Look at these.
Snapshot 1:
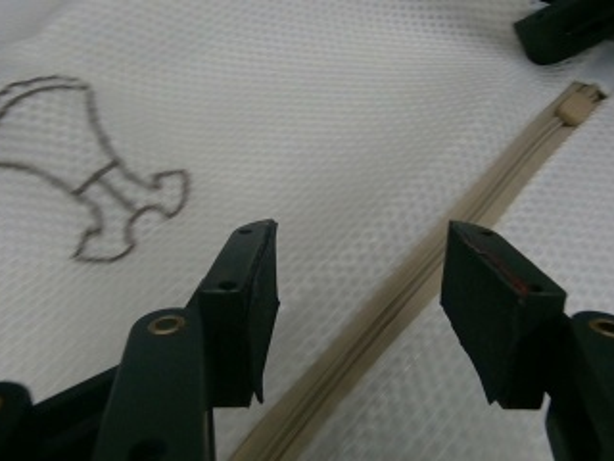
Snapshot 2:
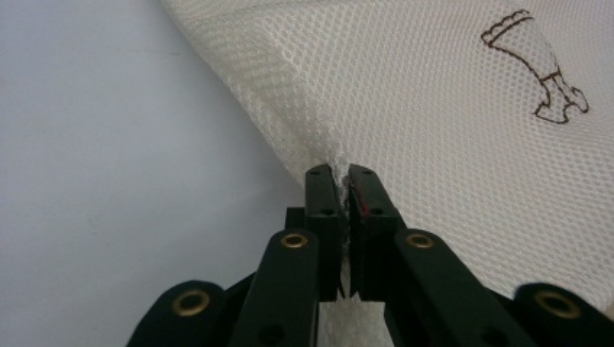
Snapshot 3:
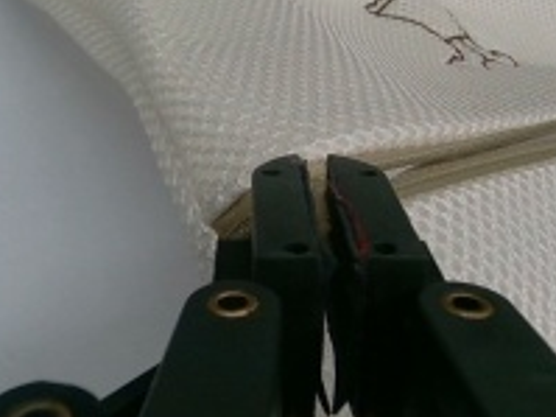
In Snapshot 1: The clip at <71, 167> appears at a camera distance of one hundred sixty-seven millimetres.
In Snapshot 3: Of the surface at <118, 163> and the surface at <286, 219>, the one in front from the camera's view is the surface at <286, 219>.
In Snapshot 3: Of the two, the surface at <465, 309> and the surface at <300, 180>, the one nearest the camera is the surface at <465, 309>.
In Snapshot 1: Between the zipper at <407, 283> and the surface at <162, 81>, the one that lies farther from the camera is the surface at <162, 81>.
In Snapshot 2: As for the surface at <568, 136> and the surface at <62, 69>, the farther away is the surface at <568, 136>.
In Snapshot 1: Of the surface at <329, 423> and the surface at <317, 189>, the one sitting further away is the surface at <317, 189>.
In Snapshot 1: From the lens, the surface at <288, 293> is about one hundred forty-three millimetres away.
